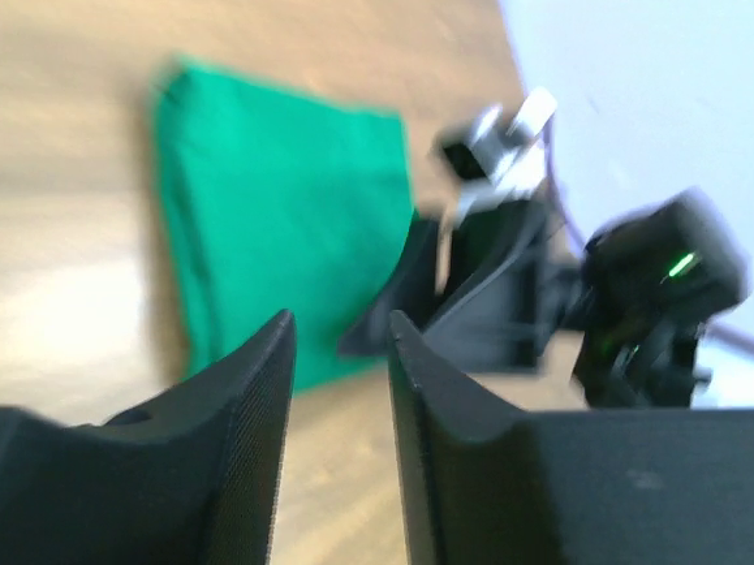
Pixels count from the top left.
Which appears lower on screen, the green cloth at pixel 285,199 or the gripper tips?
the gripper tips
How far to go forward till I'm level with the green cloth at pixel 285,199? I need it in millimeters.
around 175 millimeters
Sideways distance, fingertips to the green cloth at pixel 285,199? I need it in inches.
left by 1.8 inches
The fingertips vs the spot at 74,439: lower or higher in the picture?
higher
